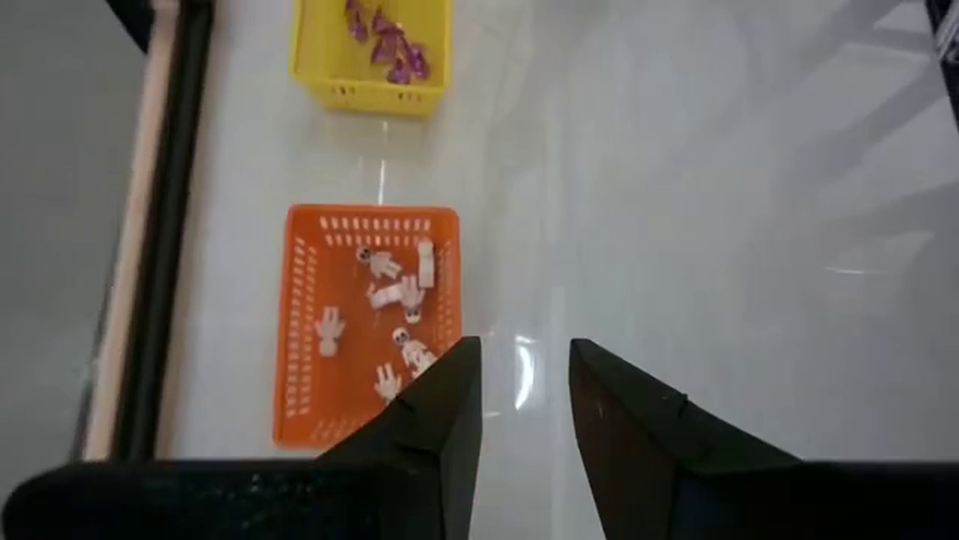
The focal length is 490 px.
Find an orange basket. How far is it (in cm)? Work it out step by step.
Location: (327, 402)
Endpoints: (280, 323), (460, 331)
Size in the image = √((460 − 280)² + (331 − 323)²) = 180 px
Physical size ≈ 11.3 cm
Depth = focal length × physical size / size in the image = 490 × 11.3 / 180 = 30.8 cm
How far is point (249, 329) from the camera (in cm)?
34.7
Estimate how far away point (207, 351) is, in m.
0.340
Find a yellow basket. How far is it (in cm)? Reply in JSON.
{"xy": [327, 65], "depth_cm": 39.9}
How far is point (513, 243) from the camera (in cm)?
39.2
